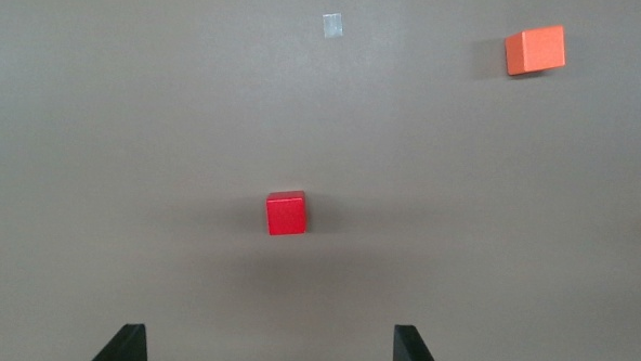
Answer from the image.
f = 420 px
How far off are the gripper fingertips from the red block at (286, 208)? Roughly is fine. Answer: approx. 383 mm
